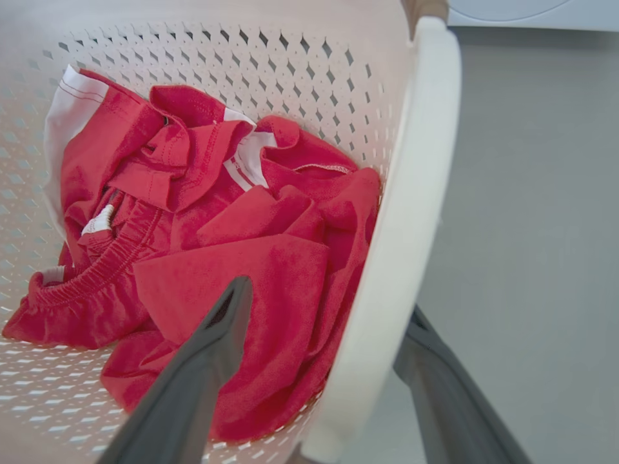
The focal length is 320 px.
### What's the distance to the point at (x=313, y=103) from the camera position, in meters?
0.183 m

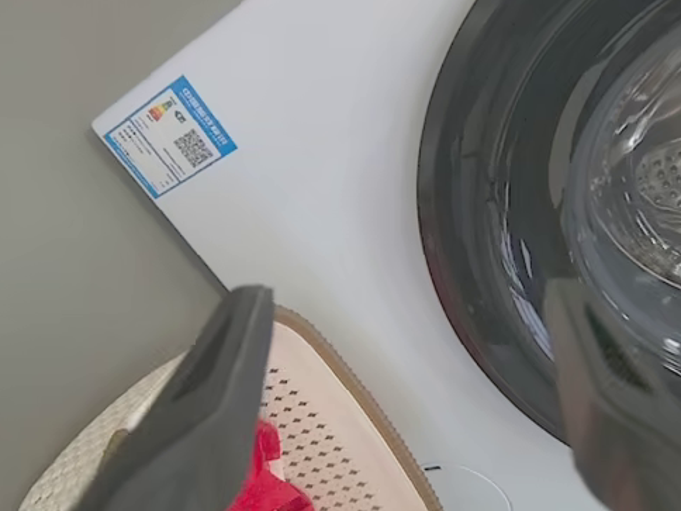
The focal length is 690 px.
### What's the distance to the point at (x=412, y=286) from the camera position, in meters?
0.541 m

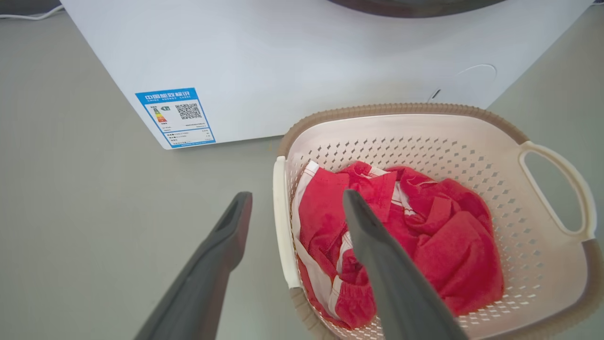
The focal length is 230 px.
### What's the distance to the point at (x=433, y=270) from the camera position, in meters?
0.241 m

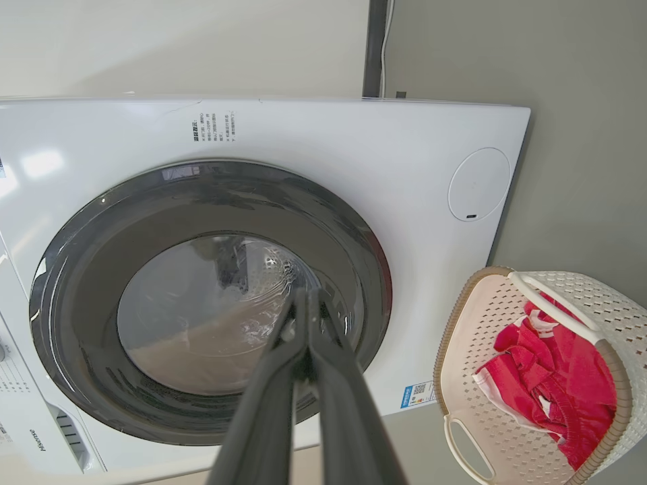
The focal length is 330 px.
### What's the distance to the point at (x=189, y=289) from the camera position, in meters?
0.448 m

